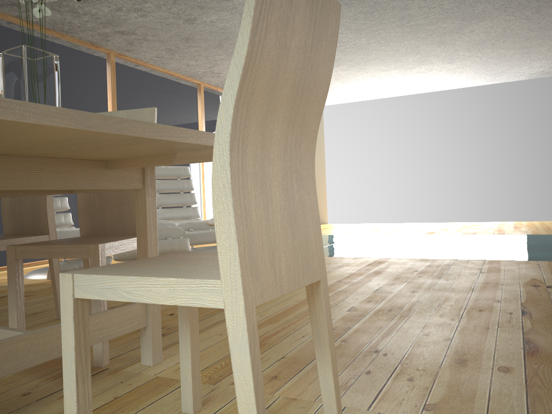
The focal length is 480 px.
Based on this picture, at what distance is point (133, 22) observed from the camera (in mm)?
4944

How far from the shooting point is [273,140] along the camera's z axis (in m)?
0.95

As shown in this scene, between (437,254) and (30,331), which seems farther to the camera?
(437,254)

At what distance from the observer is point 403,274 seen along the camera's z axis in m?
3.40

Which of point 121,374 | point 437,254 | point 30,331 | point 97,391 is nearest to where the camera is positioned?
point 30,331

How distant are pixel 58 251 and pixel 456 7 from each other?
461 centimetres

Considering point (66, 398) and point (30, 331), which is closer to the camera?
point (66, 398)

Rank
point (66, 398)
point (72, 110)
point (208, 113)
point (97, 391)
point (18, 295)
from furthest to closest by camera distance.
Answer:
point (208, 113) → point (18, 295) → point (97, 391) → point (66, 398) → point (72, 110)

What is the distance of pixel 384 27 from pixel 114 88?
3.27 metres

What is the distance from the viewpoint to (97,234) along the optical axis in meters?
2.16

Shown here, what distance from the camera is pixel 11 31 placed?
15.3 ft

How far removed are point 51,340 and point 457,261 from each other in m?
3.34

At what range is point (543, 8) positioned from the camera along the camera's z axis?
5.01 meters

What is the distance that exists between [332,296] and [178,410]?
1.53 m

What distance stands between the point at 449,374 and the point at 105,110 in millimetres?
5180

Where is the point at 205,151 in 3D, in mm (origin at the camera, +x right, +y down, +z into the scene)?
(-204, -119, 1374)

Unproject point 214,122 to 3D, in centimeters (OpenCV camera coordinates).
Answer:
(-100, -115, 783)

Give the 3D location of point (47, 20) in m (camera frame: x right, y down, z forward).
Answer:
(-2.29, -1.73, 4.80)

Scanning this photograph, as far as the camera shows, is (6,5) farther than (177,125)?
No

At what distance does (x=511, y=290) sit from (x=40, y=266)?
4188 mm

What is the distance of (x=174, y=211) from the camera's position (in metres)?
4.91

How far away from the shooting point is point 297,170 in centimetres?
105

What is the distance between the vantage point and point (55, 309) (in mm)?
2688
